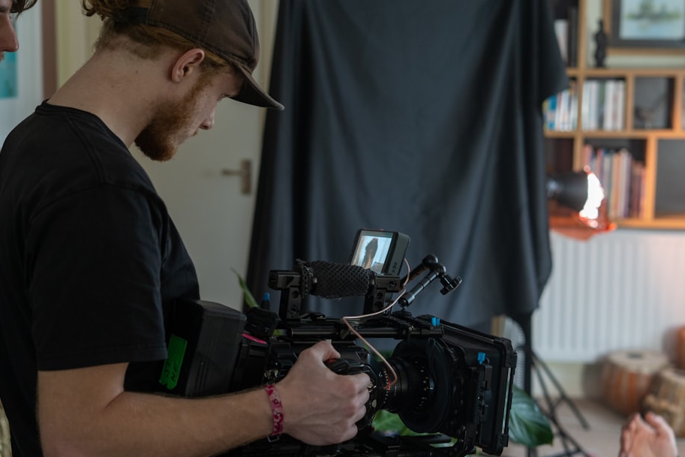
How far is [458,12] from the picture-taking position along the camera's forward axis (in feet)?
7.98

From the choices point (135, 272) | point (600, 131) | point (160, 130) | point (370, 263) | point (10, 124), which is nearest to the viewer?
point (135, 272)

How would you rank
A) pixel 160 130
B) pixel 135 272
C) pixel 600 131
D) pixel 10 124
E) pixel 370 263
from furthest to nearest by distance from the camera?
pixel 600 131 → pixel 10 124 → pixel 370 263 → pixel 160 130 → pixel 135 272

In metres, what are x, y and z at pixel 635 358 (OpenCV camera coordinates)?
(1.32, 0.58, 3.79)

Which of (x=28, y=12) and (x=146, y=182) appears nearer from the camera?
(x=146, y=182)

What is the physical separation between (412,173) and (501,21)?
515 millimetres

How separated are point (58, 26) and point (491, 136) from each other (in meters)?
1.38

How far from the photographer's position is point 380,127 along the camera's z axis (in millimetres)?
2432

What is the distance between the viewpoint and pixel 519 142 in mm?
2484

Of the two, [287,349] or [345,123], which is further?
[345,123]

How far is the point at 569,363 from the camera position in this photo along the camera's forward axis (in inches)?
161

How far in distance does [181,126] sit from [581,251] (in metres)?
3.18

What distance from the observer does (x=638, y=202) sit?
385 cm

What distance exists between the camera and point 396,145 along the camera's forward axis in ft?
8.02

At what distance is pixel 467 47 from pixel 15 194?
5.86 ft

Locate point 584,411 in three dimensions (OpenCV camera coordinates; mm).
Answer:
(1111, 842, 3881)

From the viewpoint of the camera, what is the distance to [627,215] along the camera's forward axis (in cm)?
387

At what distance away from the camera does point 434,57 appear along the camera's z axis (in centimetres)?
243

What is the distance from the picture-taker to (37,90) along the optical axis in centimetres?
236

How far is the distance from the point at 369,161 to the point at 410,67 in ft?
0.97

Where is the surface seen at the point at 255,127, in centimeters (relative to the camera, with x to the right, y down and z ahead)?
(-34, -39, 330)

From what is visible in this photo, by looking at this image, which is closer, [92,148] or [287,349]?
[92,148]

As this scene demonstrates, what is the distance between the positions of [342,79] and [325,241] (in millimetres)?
464
